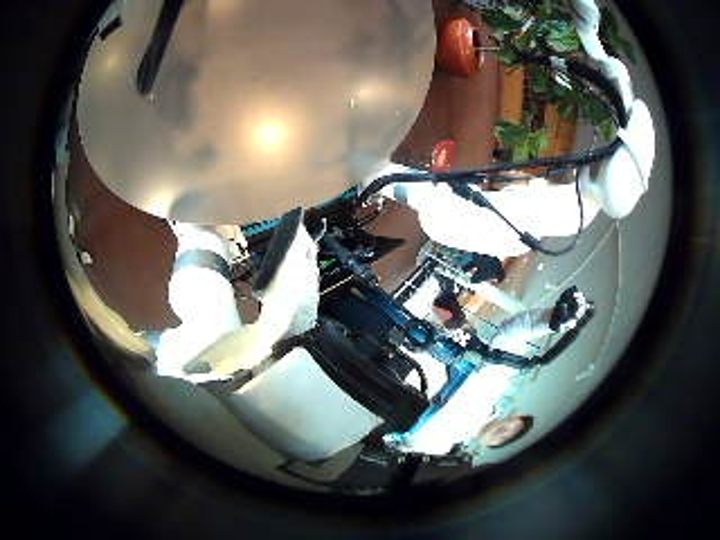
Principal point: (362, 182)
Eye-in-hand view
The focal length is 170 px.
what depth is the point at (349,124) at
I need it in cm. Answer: 32.8 cm.
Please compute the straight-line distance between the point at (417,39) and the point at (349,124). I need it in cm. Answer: 33.5 cm.
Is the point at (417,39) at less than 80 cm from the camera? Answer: Yes.
